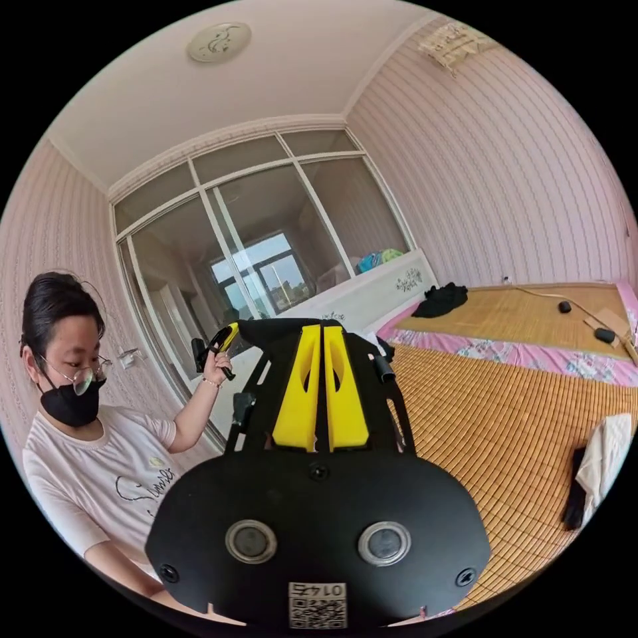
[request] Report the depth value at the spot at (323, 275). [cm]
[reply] 166.6cm
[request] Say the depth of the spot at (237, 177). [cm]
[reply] 126.7cm
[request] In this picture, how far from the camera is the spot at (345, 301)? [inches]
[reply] 58.8in
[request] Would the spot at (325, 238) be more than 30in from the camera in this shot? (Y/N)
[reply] Y
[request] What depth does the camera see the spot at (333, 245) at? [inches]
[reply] 64.0in
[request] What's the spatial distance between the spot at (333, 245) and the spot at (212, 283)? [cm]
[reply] 113.5cm
